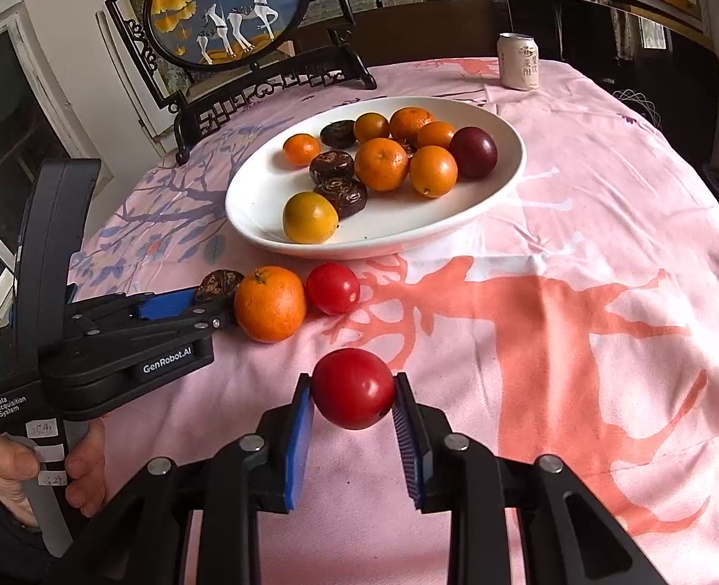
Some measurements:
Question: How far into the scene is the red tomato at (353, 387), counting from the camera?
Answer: Around 10.2 cm

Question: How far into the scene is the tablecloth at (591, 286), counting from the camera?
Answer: Around 14.4 cm

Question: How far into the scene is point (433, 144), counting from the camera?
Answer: Around 23.5 cm

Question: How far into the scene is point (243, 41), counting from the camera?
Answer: Around 41.1 cm

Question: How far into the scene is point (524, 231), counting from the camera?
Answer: Around 19.1 cm

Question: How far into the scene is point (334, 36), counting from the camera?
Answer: Around 44.2 cm

